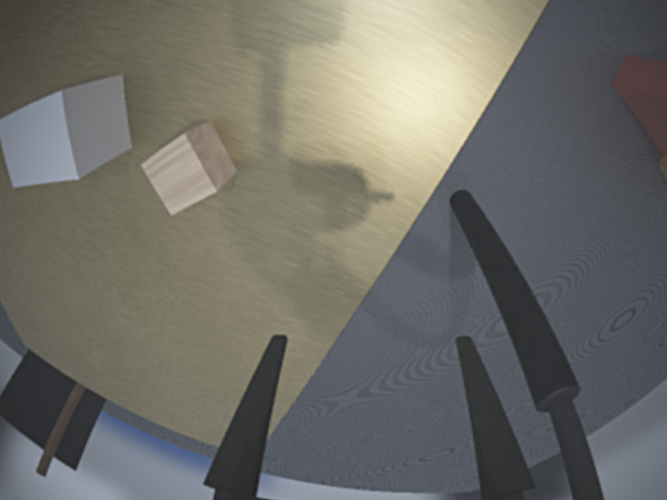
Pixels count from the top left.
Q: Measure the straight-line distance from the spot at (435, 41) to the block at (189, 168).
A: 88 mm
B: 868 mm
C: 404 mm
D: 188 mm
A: D
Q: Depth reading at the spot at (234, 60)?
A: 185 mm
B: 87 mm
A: A
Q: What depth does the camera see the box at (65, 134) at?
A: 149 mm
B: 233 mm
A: A
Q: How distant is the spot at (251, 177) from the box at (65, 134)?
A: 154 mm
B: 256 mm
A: A
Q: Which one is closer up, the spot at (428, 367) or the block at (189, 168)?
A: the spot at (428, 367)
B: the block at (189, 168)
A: B
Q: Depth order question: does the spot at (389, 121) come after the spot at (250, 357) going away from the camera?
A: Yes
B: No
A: B
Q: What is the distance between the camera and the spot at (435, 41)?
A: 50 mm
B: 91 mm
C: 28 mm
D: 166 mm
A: D
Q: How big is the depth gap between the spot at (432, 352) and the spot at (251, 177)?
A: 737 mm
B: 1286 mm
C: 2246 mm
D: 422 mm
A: B
